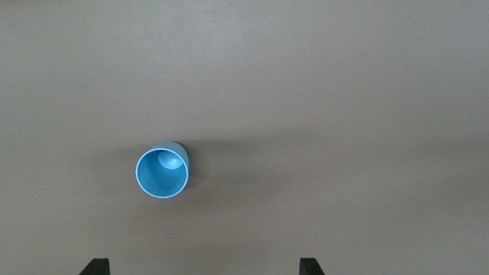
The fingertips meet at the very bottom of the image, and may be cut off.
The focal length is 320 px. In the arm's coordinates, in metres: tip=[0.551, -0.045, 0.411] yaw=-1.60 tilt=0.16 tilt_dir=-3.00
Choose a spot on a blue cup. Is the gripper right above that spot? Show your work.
Blue cup: at (162, 168)
Spot straight below the gripper: (214, 123)
Error right in the image ≈ -0.095 m
Error up in the image ≈ -0.078 m
Image right, in the arm's axes = (cos(yaw), sin(yaw)) = (cos(-1.60), sin(-1.60)) = (-0.029, -1.000)
Image up, in the arm's axes = (-sin(yaw), cos(yaw)) = (1.000, -0.029)
Move = error right × image right + error up × image up = -0.095 × (-0.029, -1.000) + (-0.078) × (1.000, -0.029) = (-0.075, 0.097) m
New position = tip + move = (0.551, -0.045) + (-0.075, 0.097) = (0.476, 0.052) m
Length of the move = √((-0.075)² + 0.097²) = 0.123 m
Lined up (within 0.02 m)? 0.123 ≥ 0.02, so no
